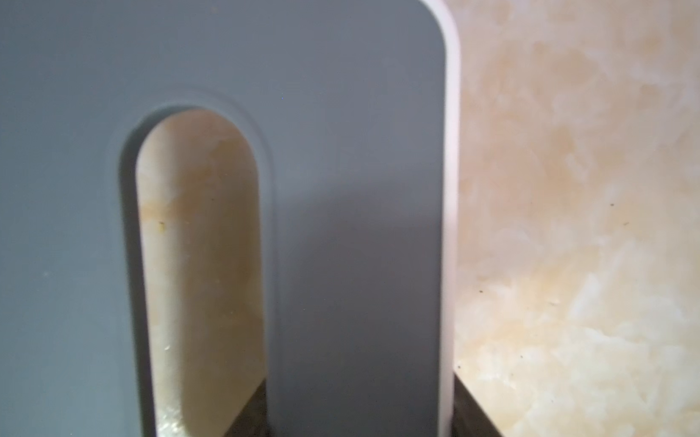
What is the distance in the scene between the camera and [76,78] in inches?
2.57

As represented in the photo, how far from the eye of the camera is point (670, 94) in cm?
13.3

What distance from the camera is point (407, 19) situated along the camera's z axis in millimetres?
61

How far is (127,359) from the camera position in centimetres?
6.8

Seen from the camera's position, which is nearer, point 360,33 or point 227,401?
point 360,33

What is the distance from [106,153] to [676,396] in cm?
25.4

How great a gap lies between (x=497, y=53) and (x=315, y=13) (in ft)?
0.352

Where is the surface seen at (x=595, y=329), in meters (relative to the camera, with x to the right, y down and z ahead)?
(0.122, 0.052, 0.138)

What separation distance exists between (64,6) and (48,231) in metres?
0.047

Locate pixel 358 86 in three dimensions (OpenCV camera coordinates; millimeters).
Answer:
(2, -26, 62)

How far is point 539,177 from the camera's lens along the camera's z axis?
0.440ft

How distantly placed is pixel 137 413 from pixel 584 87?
20.1 centimetres

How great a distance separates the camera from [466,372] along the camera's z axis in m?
0.138

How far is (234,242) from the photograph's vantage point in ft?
0.443

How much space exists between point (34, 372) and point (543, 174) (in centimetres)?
18.7

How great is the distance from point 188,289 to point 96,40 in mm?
100

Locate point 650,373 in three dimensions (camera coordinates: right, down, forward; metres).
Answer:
(0.152, 0.073, 0.139)

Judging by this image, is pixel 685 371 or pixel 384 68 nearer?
pixel 384 68

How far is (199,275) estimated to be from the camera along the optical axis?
0.136 meters

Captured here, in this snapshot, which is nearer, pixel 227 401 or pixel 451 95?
pixel 451 95

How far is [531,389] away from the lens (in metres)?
0.139
